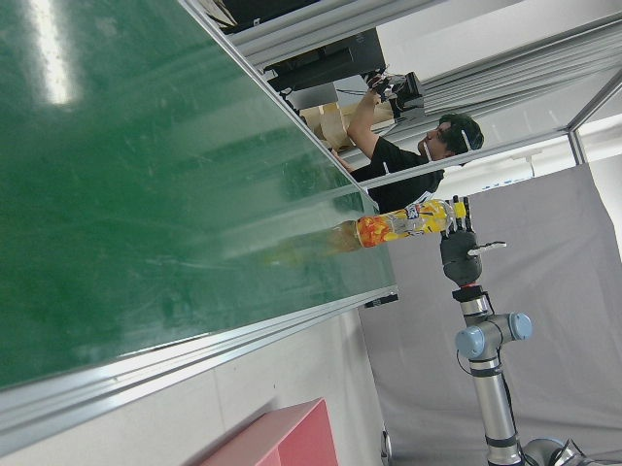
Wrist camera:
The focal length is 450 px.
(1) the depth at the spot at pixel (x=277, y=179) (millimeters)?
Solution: 479 millimeters
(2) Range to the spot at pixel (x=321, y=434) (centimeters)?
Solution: 76.5 centimeters
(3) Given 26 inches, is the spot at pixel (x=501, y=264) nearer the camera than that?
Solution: No
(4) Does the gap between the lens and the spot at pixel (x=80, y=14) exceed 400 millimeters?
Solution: No
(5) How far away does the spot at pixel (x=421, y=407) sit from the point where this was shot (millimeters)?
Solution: 1635 millimeters
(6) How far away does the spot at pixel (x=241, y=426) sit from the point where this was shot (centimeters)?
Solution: 69.0 centimeters
